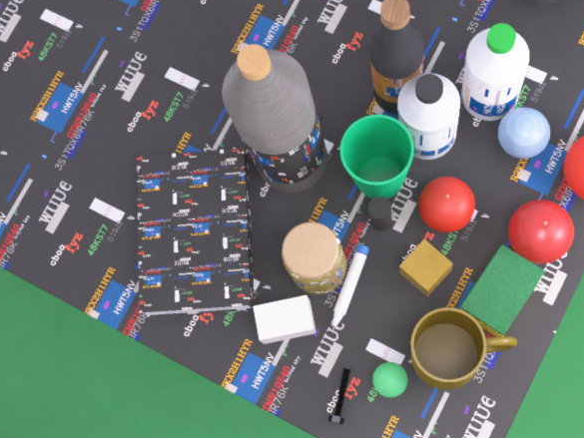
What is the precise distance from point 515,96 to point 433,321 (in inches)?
11.04

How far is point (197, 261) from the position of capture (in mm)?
1174

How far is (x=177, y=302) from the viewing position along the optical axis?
3.821 feet

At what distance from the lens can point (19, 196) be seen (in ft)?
4.126

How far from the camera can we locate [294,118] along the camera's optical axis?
3.252 feet

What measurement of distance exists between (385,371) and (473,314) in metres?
0.118

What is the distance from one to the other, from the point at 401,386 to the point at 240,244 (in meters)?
0.250

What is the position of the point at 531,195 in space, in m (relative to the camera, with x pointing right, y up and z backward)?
(0.285, 0.028, -1.180)

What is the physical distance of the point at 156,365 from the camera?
1870mm

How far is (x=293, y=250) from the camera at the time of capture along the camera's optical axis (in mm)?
1090

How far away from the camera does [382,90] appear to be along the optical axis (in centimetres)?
116.0

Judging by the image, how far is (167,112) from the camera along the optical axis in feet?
4.137

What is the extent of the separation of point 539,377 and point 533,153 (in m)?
0.744

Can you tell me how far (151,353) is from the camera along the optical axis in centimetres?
187.7

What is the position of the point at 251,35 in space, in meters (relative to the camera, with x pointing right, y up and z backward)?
(-0.052, 0.235, -1.273)

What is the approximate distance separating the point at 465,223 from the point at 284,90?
306 mm

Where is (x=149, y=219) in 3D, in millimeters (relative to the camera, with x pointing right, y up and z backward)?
(-172, 0, -1194)

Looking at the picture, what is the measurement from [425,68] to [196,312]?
41.4 centimetres
